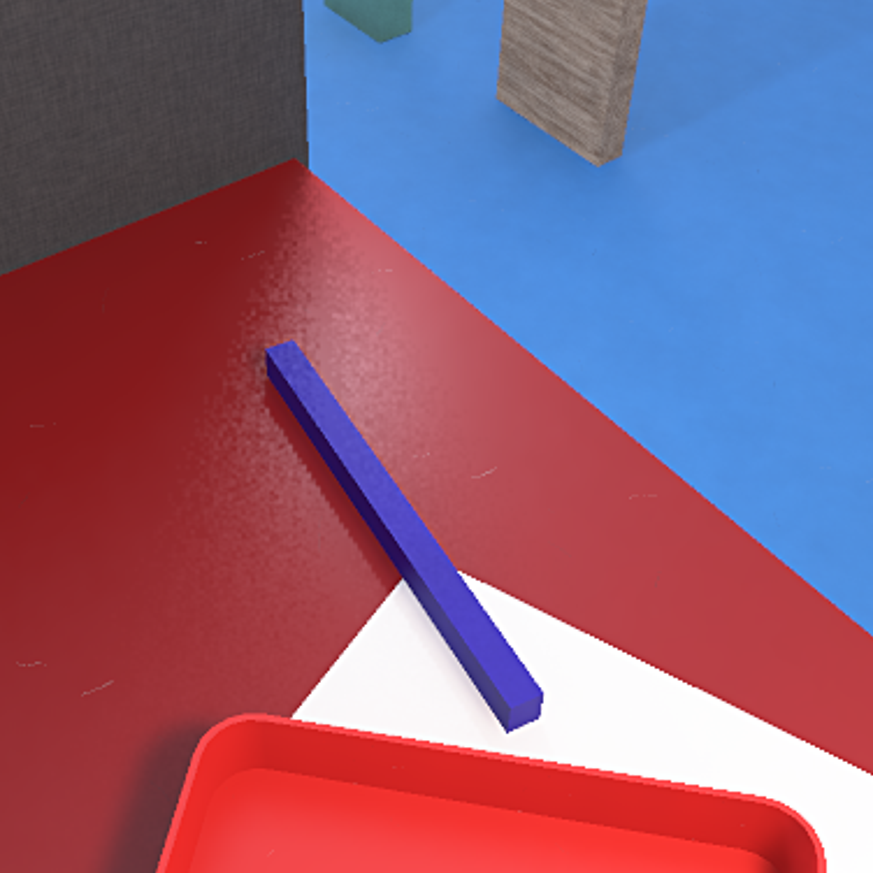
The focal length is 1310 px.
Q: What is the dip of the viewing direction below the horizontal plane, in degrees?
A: About 45 degrees
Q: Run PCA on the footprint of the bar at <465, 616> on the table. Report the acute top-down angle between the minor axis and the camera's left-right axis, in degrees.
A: About 31 degrees
